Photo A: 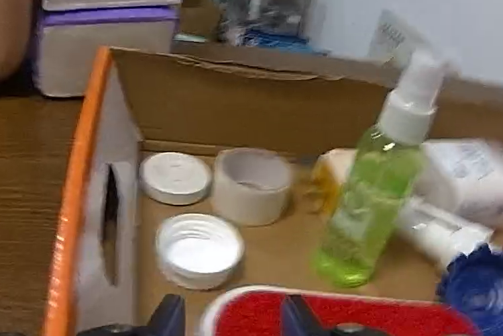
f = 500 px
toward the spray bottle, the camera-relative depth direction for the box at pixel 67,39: closer
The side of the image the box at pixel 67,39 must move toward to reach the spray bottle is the right.
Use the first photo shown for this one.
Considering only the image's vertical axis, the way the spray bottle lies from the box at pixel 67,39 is down.
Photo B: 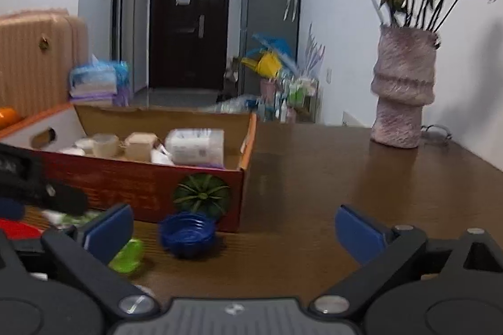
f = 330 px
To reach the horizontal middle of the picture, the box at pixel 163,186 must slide right.
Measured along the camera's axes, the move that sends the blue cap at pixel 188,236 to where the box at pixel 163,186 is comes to 3 centimeters to the left, 4 centimeters up and 2 centimeters forward.
